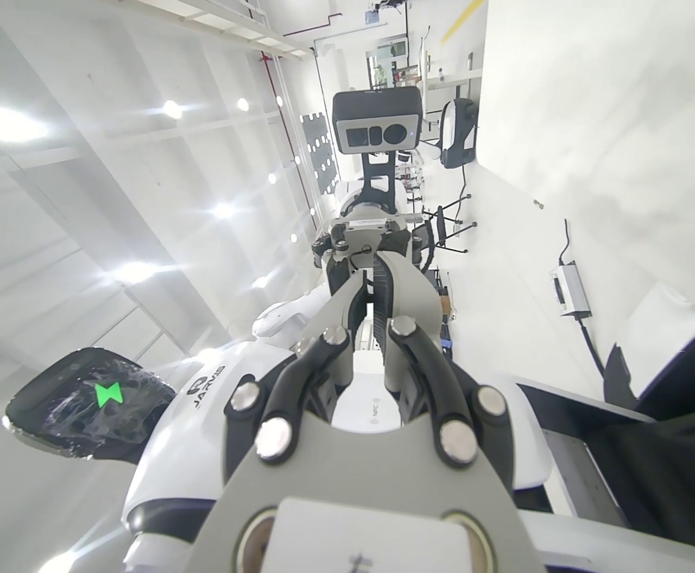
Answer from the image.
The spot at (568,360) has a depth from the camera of 1.4 m.
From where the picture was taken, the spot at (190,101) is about 5.1 m away.
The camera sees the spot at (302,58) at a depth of 6.5 m.
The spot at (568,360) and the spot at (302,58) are 8.6 m apart.
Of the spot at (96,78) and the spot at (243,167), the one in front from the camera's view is the spot at (96,78).
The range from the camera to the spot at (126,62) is 4.2 m.
